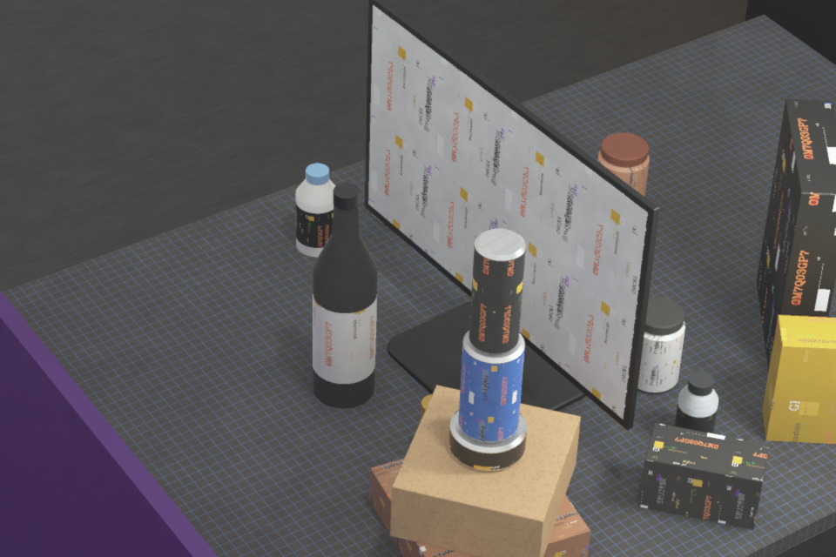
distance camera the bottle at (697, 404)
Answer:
2.69 meters
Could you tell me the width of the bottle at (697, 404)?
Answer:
0.05 meters
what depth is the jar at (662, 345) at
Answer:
2.75 meters
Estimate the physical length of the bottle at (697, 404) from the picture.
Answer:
0.07 meters
